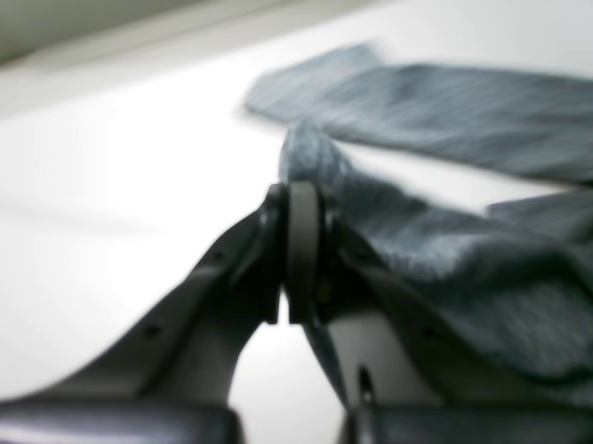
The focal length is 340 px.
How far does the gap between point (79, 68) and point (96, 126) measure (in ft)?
0.43

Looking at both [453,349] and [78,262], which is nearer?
[453,349]

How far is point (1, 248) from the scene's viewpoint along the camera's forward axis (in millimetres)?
292

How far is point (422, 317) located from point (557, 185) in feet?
0.78

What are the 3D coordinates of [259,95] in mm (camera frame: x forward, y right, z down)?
(335, -37, -126)

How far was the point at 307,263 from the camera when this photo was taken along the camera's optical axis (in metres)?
0.10

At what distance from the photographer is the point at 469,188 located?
9.65 inches

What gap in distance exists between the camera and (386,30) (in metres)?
0.36

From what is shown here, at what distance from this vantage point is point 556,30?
318mm

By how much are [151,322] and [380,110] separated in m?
0.28

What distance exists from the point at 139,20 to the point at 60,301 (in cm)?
40.6

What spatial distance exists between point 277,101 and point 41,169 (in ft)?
0.82

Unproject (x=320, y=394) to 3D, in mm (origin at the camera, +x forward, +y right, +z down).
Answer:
(190, 13, 99)

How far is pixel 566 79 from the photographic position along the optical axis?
0.935 ft

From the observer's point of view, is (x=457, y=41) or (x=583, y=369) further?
(x=457, y=41)

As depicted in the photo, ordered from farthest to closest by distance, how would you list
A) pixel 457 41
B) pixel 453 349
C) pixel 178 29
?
pixel 178 29 → pixel 457 41 → pixel 453 349

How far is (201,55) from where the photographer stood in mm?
398

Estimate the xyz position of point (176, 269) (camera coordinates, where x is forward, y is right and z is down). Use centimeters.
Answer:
(24.9, -9.0, 3.6)

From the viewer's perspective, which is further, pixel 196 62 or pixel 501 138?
pixel 196 62

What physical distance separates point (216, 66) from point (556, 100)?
33.0 centimetres

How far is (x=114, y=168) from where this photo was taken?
321 millimetres

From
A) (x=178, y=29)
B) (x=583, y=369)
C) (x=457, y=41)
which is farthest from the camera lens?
(x=178, y=29)

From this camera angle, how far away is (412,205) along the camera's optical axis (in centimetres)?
23.8
